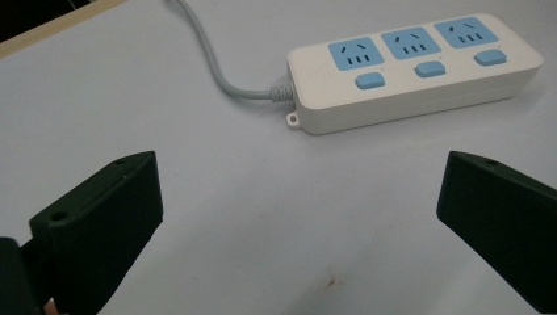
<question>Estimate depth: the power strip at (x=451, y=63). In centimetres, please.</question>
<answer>The power strip at (x=451, y=63) sits about 19.5 centimetres away.</answer>
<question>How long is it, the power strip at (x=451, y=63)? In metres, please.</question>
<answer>Somewhere around 0.167 metres.</answer>
